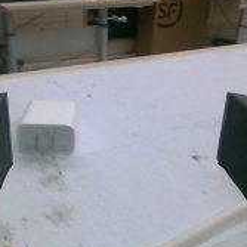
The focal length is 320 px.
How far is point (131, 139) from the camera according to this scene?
0.295 meters

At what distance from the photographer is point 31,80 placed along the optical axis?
411mm

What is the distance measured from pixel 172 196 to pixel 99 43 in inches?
74.11

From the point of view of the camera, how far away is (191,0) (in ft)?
8.535

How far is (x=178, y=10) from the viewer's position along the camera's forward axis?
8.490ft

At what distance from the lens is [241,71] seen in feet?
1.597

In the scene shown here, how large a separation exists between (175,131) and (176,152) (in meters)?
0.040

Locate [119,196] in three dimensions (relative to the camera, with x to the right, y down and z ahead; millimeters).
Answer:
(-4, 50, 227)

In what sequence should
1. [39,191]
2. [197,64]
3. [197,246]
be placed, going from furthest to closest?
[197,64]
[39,191]
[197,246]

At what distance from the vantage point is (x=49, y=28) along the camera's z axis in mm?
2263

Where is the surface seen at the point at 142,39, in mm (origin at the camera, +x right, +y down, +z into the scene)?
(158, -718, 2741)

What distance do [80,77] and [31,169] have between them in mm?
210

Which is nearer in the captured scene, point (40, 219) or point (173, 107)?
point (40, 219)

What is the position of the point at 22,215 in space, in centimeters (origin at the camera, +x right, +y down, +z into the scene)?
(-6.5, 5.9, 20.3)

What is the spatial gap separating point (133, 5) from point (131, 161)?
139.7cm

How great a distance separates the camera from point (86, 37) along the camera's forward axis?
6.610 ft

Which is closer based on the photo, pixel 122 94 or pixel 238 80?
pixel 122 94

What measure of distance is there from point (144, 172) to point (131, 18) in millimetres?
2656

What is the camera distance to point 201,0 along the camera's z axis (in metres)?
2.640

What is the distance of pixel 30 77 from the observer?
0.422 metres

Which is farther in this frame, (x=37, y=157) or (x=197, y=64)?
(x=197, y=64)

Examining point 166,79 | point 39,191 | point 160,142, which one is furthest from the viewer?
point 166,79
